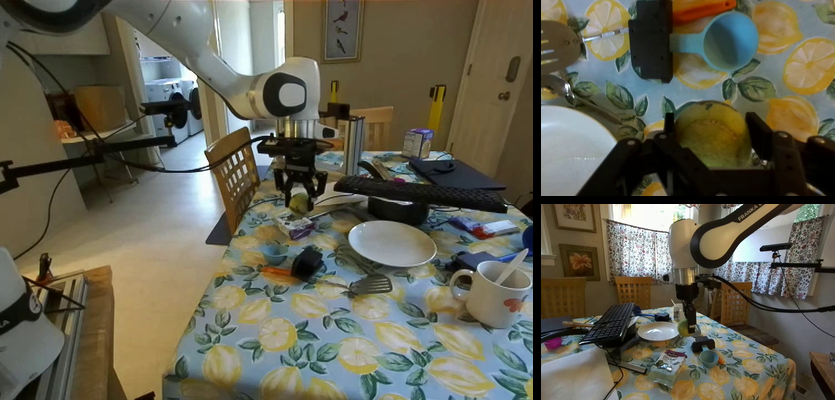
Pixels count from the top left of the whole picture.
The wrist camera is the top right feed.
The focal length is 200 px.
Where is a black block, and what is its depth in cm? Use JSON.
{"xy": [651, 41], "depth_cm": 23.2}
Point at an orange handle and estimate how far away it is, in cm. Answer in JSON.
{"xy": [703, 10], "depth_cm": 26.0}
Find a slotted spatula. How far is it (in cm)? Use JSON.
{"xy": [543, 46], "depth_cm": 27.1}
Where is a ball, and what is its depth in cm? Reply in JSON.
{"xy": [713, 139], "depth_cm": 13.8}
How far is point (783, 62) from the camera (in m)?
0.279
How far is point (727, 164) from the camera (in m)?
0.137
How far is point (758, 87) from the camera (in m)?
0.289
